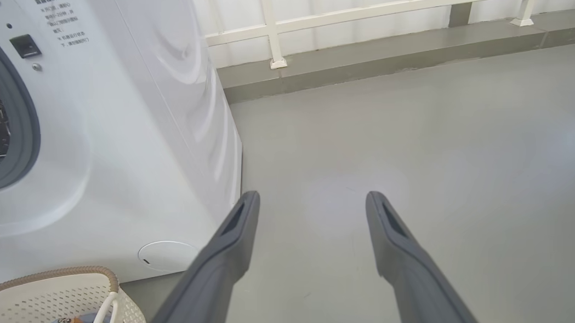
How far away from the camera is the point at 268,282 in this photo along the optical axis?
512 millimetres

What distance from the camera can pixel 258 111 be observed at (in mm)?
1061

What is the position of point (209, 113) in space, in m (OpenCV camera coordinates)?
(-0.162, -0.100, 0.570)

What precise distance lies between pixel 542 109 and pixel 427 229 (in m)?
0.621

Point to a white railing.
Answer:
(369,8)

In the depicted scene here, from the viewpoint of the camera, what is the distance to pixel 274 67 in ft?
3.656

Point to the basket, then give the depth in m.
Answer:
(35, 298), 0.465 m

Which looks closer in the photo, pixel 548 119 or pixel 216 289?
pixel 216 289

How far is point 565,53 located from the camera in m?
0.990

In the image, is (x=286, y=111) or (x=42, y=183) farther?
(x=286, y=111)

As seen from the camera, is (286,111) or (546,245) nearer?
(546,245)

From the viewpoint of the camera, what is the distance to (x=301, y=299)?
47.4 cm

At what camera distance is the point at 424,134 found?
0.761 meters

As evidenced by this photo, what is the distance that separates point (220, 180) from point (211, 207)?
9.1cm

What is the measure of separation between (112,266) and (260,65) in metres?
0.945

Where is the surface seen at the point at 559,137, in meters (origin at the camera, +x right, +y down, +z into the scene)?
(0.720, -0.063, 0.643)

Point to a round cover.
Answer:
[167,255]

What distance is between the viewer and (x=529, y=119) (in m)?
0.726

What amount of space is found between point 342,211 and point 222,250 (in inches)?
21.96

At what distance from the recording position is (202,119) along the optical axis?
1.685 ft
